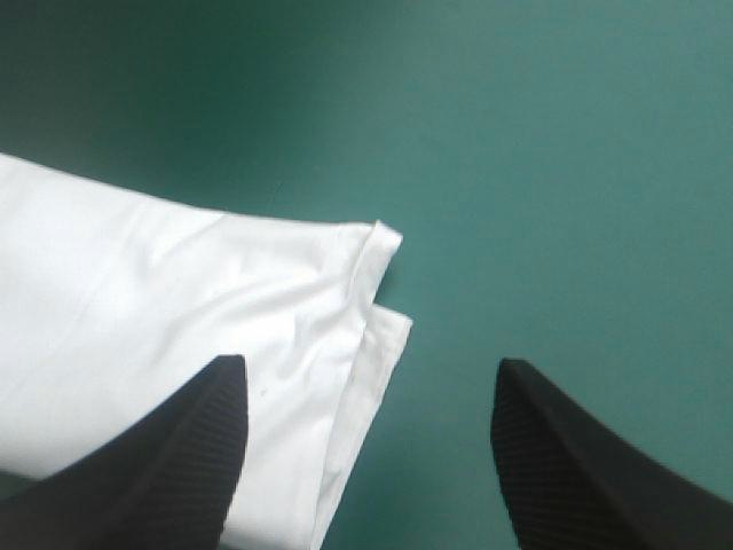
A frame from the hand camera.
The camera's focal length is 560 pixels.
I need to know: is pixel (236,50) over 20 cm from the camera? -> Yep.
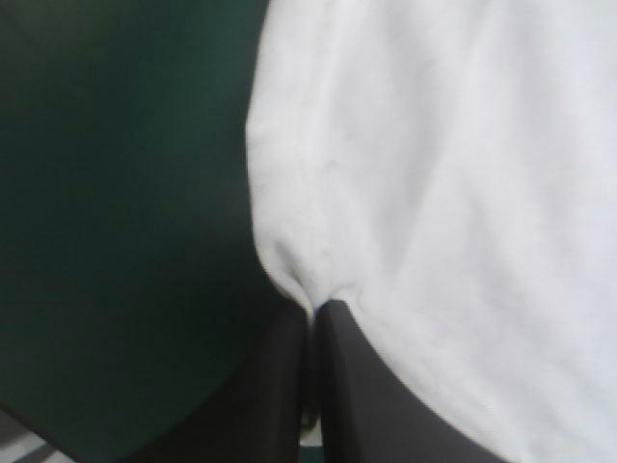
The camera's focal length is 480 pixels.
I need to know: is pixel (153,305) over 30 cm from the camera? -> Nope.
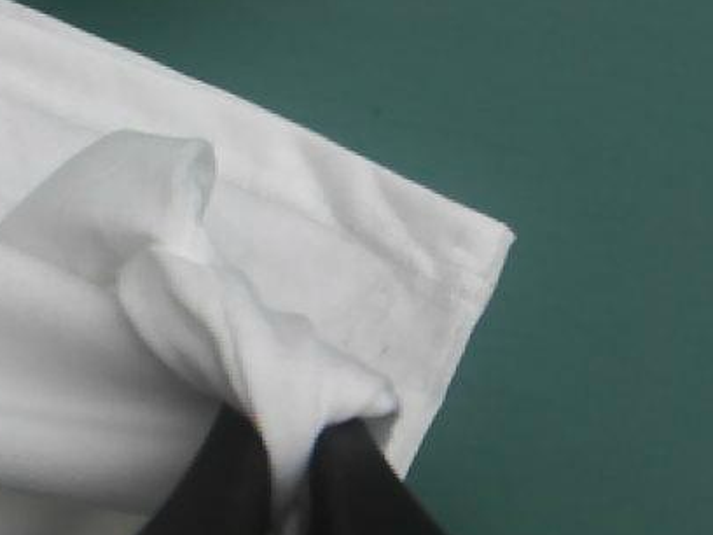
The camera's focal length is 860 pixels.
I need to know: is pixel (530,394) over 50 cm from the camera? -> Nope.
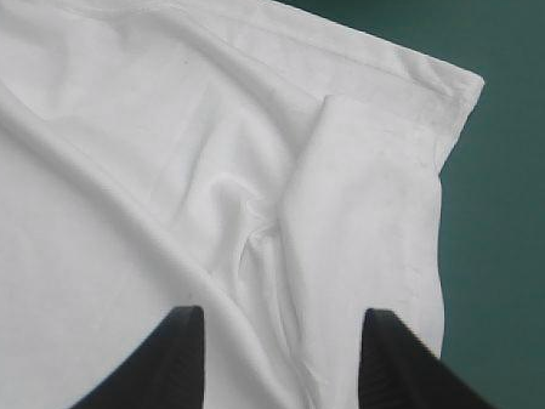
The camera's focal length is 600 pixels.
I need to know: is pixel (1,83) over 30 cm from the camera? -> Yep.
